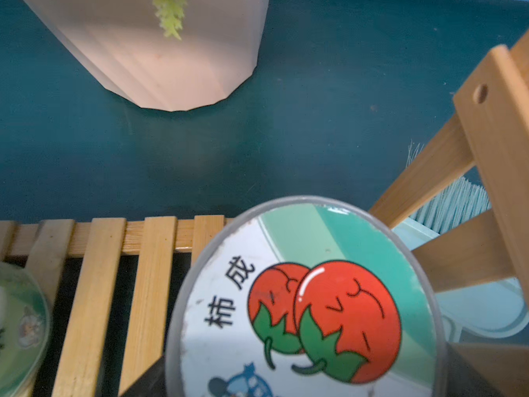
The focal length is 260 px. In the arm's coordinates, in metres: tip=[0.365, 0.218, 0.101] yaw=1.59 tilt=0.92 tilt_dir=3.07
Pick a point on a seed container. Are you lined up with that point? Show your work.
Seed container: at (305, 328)
Going straight down, the gripper lands at: (300, 362)
Error right in the picture ≈ -0.002 m
Error up in the picture ≈ 0.009 m
Picture right, in the arm's axes = (cos(yaw), sin(yaw)) = (cos(1.59), sin(1.59)) = (-0.019, 1.000)
Picture up, in the arm's axes = (-sin(yaw), cos(yaw)) = (-1.000, -0.019)
Move = error right × picture right + error up × picture up = -0.002 × (-0.019, 1.000) + 0.009 × (-1.000, -0.019) = (-0.009, -0.002) m
Target = tip + move = (0.365, 0.218) + (-0.009, -0.002) = (0.356, 0.216) m
Length of the move = √((-0.009)² + (-0.002)²) = 0.009 m
Lined up (within 0.02 m)? 0.009 < 0.02, so yes
